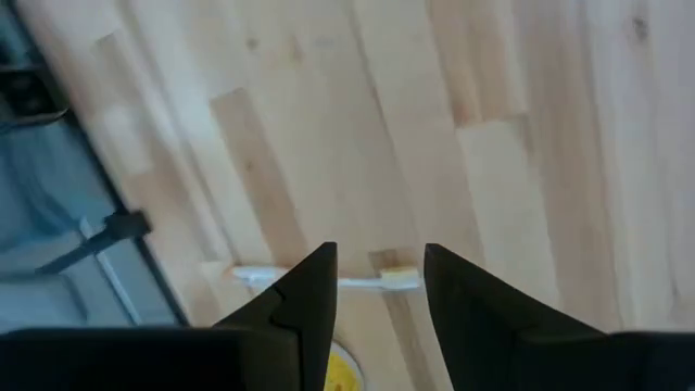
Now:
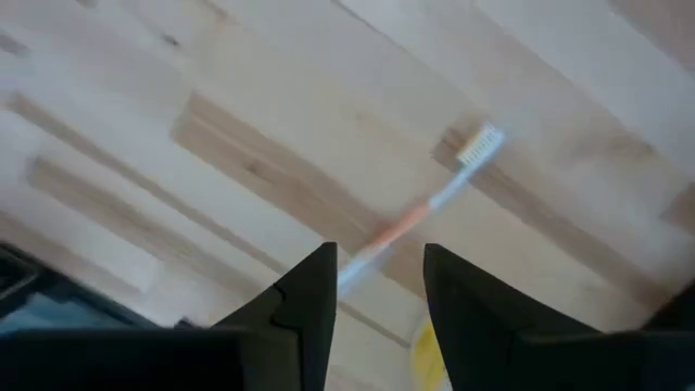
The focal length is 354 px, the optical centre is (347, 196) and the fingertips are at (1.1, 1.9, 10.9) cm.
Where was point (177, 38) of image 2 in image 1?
[258, 41]
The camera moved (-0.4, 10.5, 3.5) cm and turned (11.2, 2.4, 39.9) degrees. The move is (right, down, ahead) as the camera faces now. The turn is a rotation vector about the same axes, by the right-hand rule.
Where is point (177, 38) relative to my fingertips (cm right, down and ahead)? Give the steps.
Match in image 1: (258, 41)
Lens distortion: small
Without the rotation = (258, 41) rotated by (-11.2, -2.4, -39.9) degrees = (193, 204)
Shift in y = 204 − 38 = 166 px
Pixels from centre = 204 − 196 = 8 px
Depth = (focal length × move down − pixels from centre × move ahead) / shift = (354 × 10.5 − 8 × 3.5) / 166 = (3717 − 28) / 166 = 3689 / 166 = 22.2 cm
Right of the camera ≈ -10.8 cm
Down from the camera ≈ -10.0 cm
From the fingertips = (right, down, depth) − fingertips = (-10.8, -10.0, 22.2) − (1.1, 1.9, 10.9) = (-11.9, -11.9, 11.3) cm
Would the fingertips close on that exact spot? no
